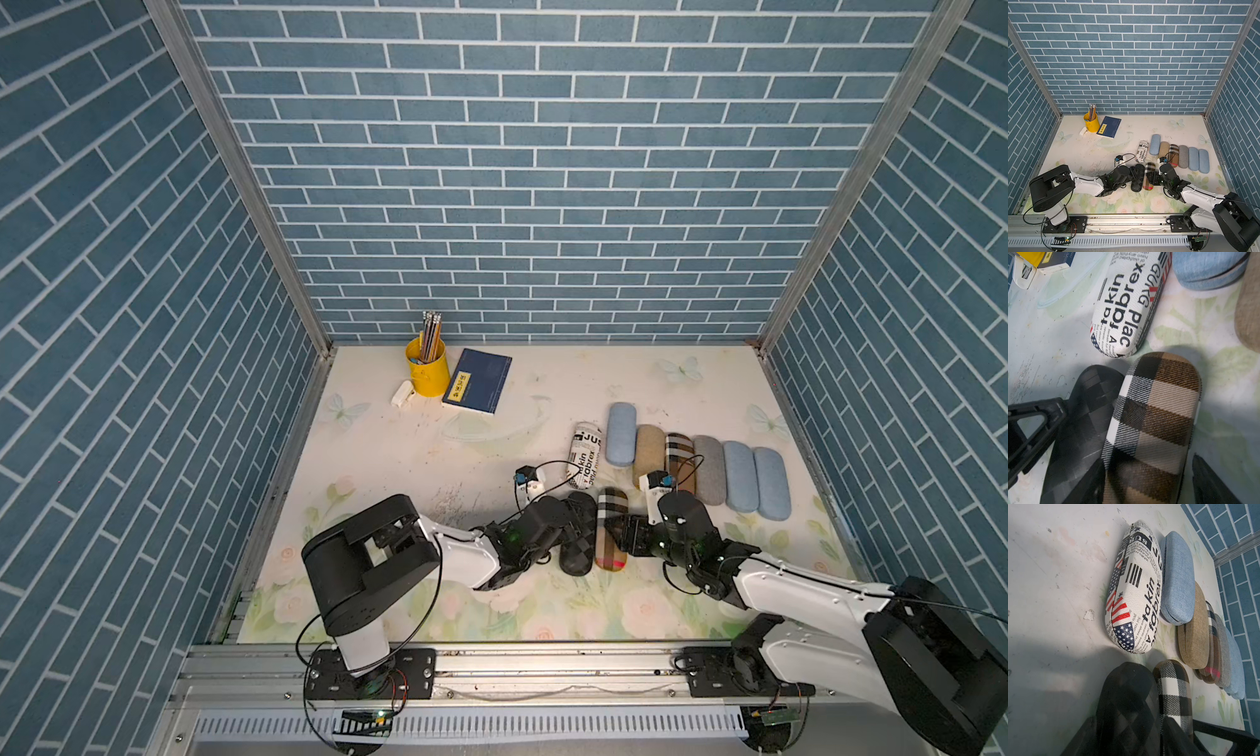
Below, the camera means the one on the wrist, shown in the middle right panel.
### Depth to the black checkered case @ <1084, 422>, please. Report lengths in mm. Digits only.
125

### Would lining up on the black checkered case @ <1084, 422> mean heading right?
no

